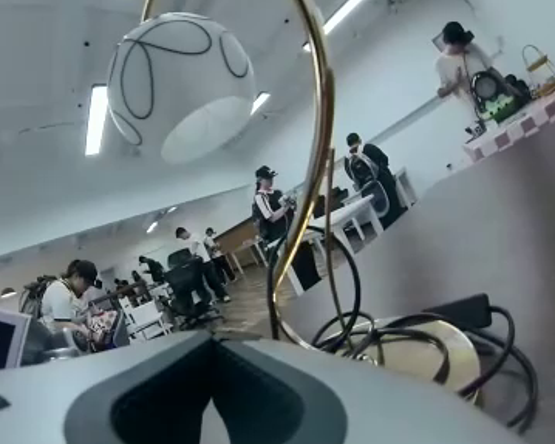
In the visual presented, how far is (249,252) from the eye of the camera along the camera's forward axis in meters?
5.89

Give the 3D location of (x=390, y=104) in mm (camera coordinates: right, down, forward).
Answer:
(2033, -1974, 3794)

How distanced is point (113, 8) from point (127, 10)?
15.4cm

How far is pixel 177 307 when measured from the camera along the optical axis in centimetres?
246.0

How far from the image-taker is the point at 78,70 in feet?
5.93

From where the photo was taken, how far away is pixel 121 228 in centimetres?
507.0

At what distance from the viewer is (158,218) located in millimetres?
5335

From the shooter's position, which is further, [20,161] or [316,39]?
[20,161]

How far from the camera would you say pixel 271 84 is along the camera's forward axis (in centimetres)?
403.3

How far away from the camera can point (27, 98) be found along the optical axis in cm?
158.4

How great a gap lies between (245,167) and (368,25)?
13.295 feet

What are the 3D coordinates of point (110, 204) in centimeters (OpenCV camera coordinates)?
(-285.8, -29.5, 333.0)

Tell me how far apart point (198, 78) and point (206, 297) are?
2.82m

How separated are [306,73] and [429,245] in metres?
4.73

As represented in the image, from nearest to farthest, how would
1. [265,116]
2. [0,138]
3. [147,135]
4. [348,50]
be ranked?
[147,135] → [0,138] → [348,50] → [265,116]

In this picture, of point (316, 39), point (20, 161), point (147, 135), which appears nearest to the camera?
point (316, 39)

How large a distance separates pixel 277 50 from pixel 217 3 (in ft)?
5.13

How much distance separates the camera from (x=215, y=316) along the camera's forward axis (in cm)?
329.8

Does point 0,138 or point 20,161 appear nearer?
point 0,138

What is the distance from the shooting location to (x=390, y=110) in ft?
12.57

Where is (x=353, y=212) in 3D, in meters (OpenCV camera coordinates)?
(0.556, -0.066, 1.741)

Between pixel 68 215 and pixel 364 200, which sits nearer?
pixel 364 200

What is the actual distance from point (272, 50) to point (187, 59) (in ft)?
13.36
